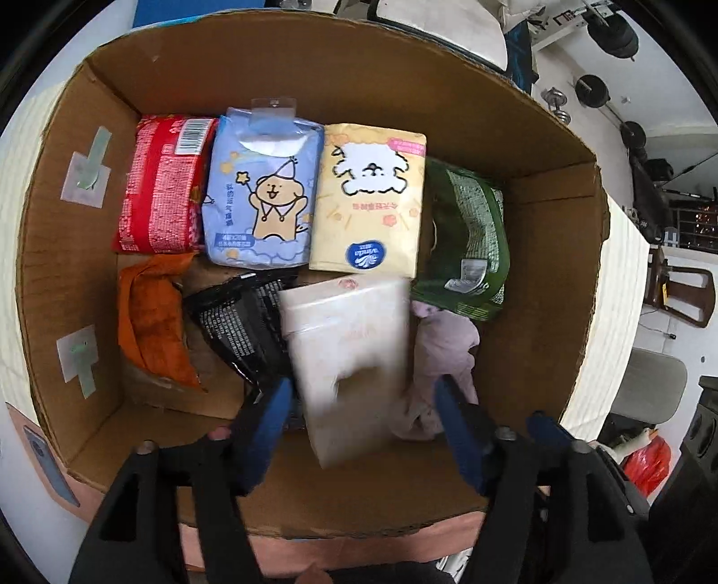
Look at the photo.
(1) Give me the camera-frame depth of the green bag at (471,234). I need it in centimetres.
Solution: 16.3 cm
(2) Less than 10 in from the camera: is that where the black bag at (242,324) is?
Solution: yes
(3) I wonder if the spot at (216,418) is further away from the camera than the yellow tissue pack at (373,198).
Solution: yes
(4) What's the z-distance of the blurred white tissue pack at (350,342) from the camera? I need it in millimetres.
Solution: 163 mm
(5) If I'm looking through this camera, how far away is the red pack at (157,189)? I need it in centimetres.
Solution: 12.7 cm
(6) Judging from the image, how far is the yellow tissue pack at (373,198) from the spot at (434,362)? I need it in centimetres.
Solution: 11.8 cm
